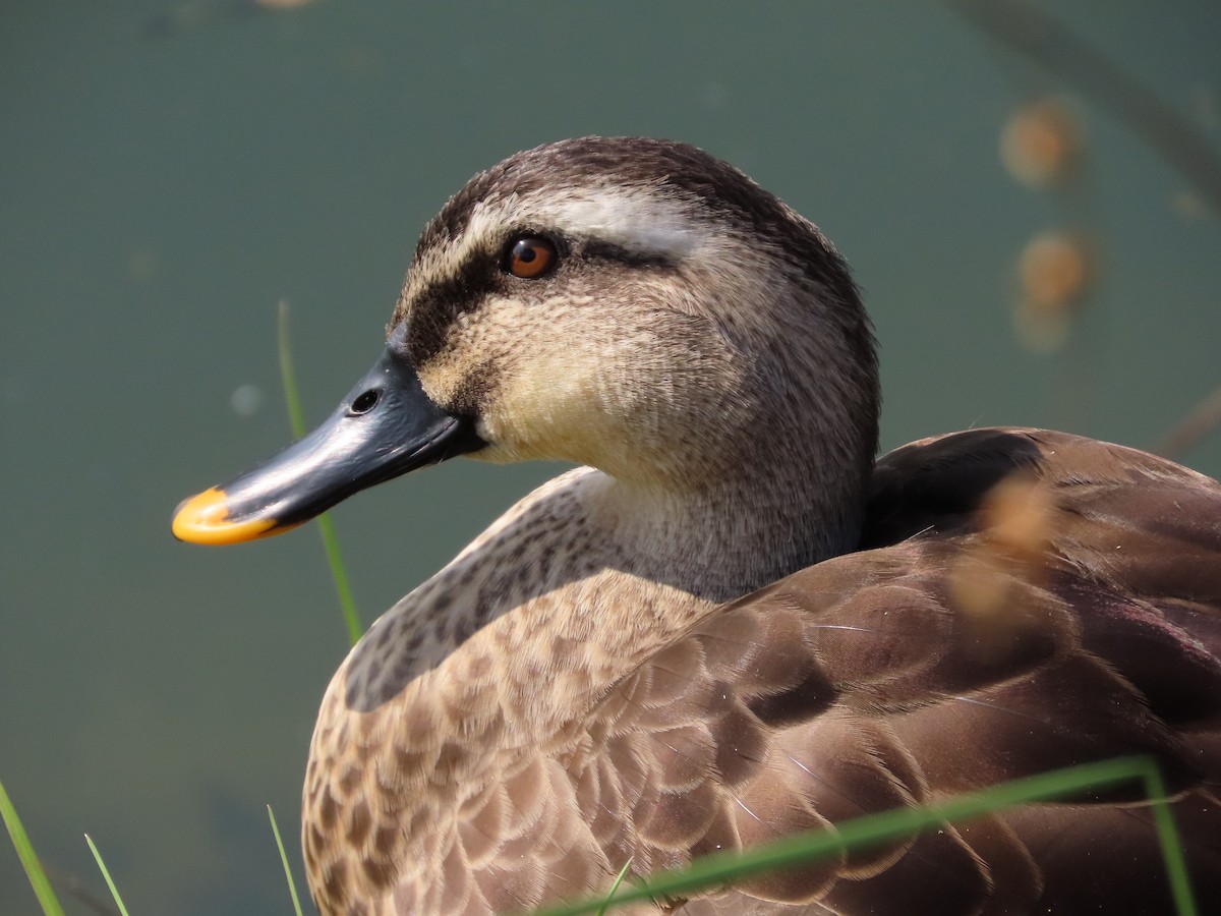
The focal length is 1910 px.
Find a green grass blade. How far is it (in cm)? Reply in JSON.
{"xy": [325, 517], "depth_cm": 34.9}
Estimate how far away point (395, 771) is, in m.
0.323
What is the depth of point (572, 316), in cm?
31.0
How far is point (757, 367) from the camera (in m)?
0.307
